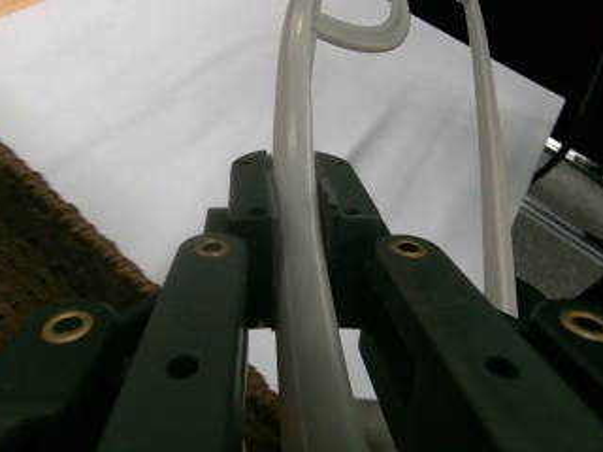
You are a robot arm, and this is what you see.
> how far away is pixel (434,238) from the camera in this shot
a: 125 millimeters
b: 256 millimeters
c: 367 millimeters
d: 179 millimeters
c
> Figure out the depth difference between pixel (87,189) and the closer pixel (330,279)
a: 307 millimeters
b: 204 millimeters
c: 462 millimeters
b
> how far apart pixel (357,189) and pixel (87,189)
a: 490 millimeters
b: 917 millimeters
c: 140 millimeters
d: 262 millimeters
d
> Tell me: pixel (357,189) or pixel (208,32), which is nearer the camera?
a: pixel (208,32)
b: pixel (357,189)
b
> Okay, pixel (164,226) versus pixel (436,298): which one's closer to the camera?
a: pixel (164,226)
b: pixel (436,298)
b
